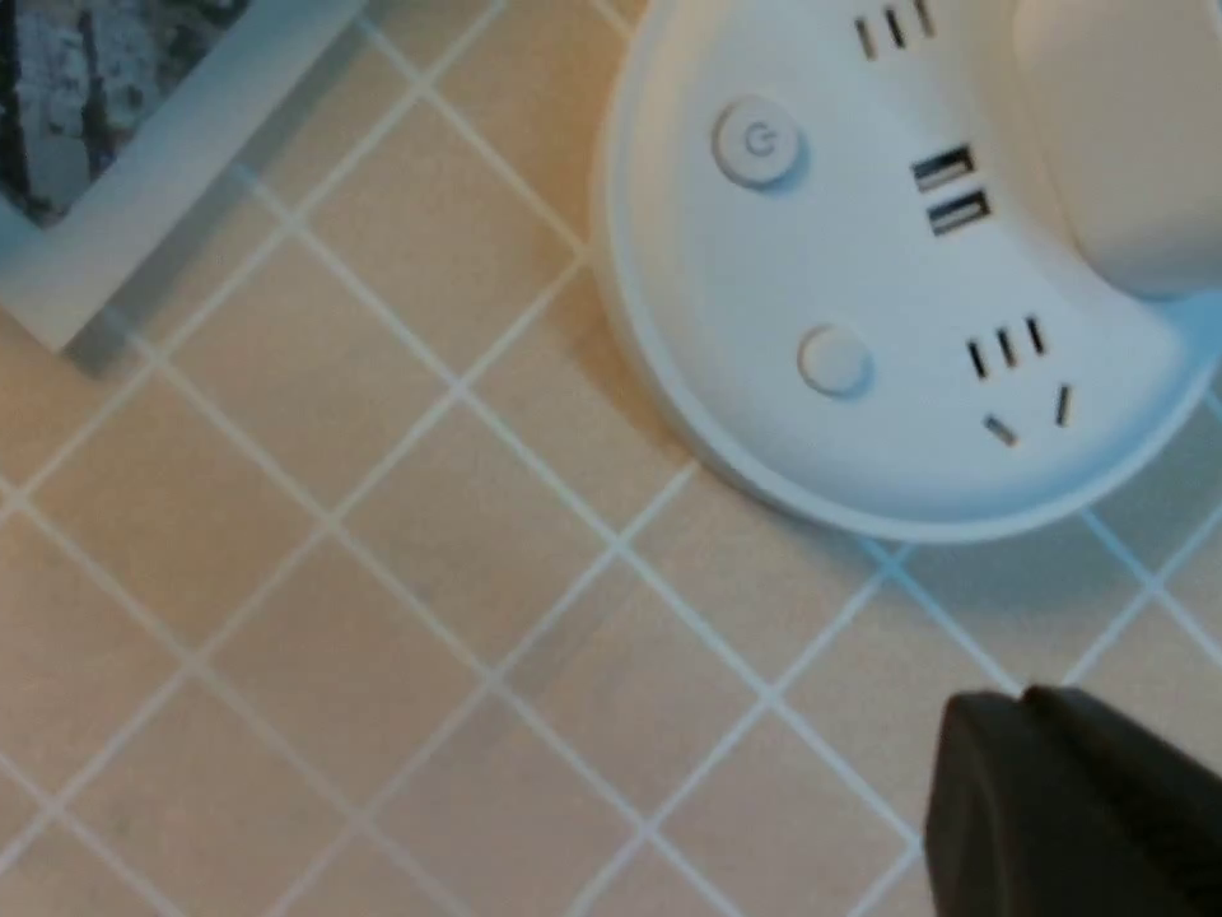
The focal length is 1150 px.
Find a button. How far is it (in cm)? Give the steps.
Pixel: (756, 131)
Edges: (718, 123), (797, 163)
Size in the image = sqrt((797 - 718)^2 + (163 - 123)^2) = 89 px
Physical size: about 1.7 cm
Distance = focal length * physical size / size in the image = 1150 * 1.7 / 89 = 22.0 cm
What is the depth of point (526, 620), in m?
0.25
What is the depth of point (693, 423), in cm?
22.4
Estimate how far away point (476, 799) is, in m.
0.25
